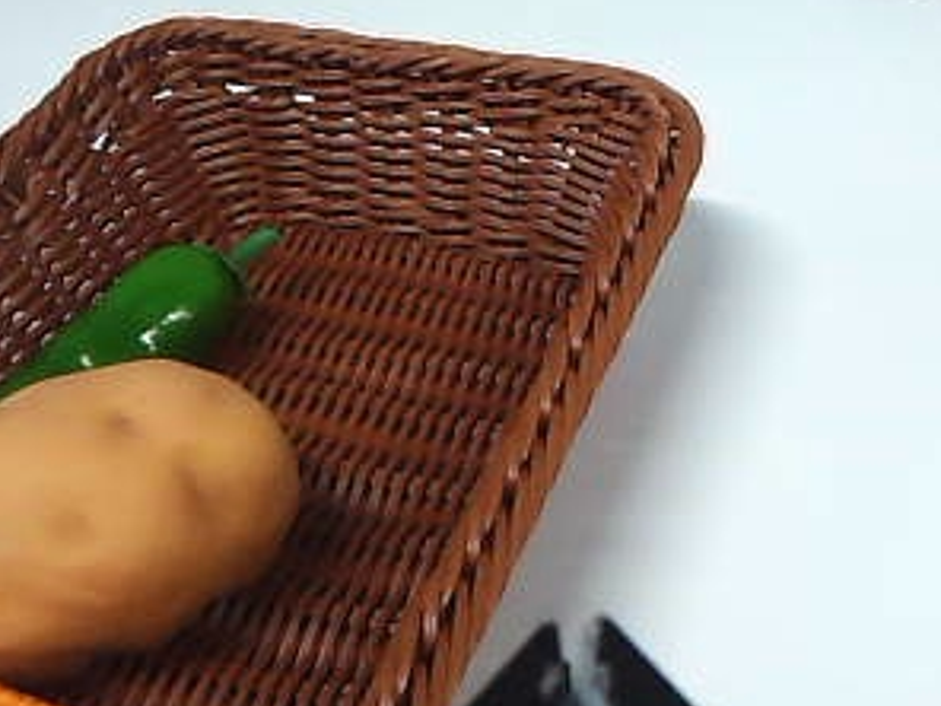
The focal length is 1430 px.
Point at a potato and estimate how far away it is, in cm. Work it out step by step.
Location: (77, 516)
Edge pixels: (42, 382), (129, 651)
Span in the image = sqrt((129 - 42)^2 + (651 - 382)^2) = 283 px
Real span ≈ 6.4 cm
Distance = focal length * real span / span in the image = 1430 * 6.4 / 283 = 32.3 cm
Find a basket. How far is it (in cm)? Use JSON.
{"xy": [472, 205], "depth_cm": 42.8}
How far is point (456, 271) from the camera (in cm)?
42.8
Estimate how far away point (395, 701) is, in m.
0.27
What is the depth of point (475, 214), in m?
0.43
